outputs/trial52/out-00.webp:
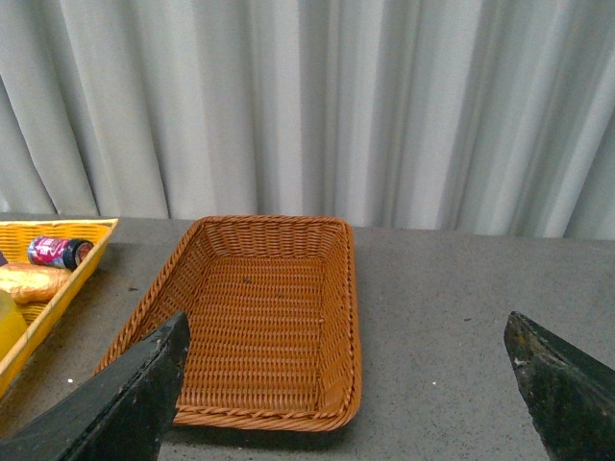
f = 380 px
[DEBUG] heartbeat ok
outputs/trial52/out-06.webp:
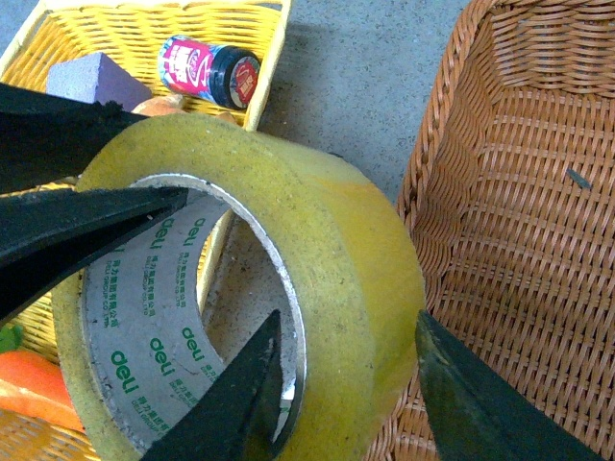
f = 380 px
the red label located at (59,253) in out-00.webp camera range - 558 mm
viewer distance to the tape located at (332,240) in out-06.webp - 78 mm
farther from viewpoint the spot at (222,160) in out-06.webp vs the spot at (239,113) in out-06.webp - The spot at (239,113) in out-06.webp
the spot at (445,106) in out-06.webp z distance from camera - 224 mm
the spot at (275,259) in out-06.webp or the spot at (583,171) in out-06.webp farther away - The spot at (583,171) in out-06.webp
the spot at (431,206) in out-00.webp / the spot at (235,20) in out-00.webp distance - 449 mm
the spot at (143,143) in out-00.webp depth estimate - 666 mm
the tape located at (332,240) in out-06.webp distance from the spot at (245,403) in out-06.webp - 34 mm
